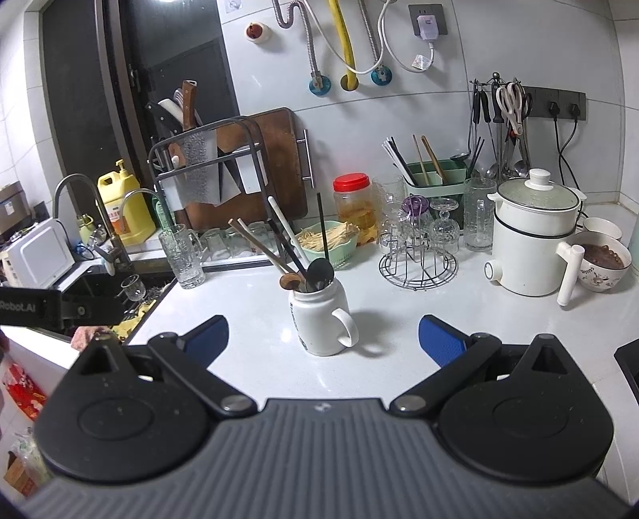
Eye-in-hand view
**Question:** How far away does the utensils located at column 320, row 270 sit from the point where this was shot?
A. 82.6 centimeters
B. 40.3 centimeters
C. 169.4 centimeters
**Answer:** B

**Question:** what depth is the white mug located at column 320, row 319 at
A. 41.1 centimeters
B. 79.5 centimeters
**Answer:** A

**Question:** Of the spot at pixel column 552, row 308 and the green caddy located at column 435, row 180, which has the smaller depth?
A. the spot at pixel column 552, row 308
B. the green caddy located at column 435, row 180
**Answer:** A

